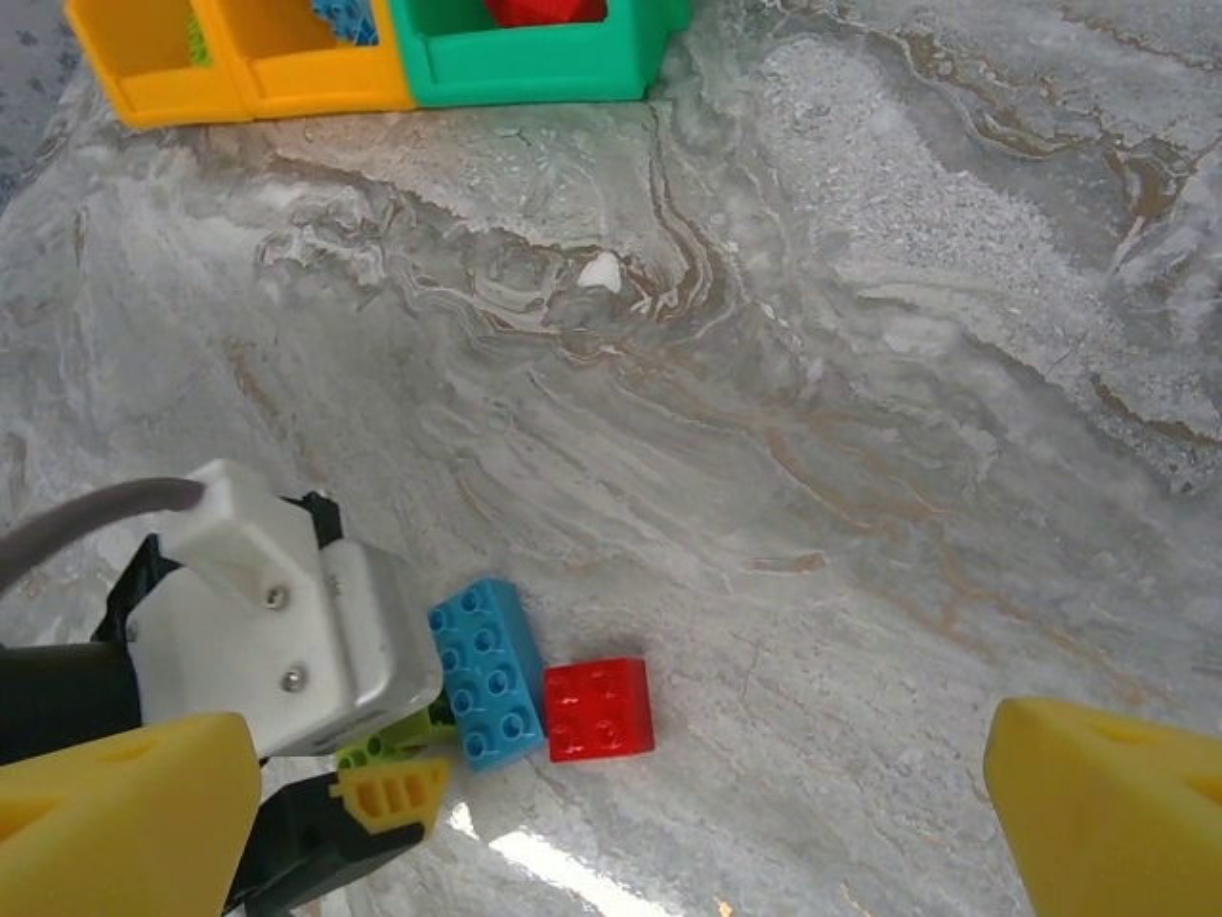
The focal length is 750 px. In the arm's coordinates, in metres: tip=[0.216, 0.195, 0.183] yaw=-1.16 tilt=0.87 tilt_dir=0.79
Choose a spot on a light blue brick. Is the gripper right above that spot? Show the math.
Light blue brick: pixel (482, 631)
Spot straight below the gripper: (832, 731)
Error right in the picture ≈ -0.117 m
Error up in the picture ≈ 0.037 m
Picture right, in the arm's axes = (cos(yaw), sin(yaw)) = (cos(-1.16), sin(-1.16)) = (0.399, -0.917)
Picture up, in the arm's axes = (-sin(yaw), cos(yaw)) = (0.917, 0.399)
Move = error right * picture right + error up * picture up = -0.117 * (0.399, -0.917) + 0.037 * (0.917, 0.399) = (-0.013, 0.122) m
Target = tip + move = (0.216, 0.195) + (-0.013, 0.122) = (0.203, 0.317) m
Distance to move = sqrt((-0.013)^2 + 0.122^2) = 0.123 m
Lined up (within 0.02 m)? 0.123 >= 0.02, so no
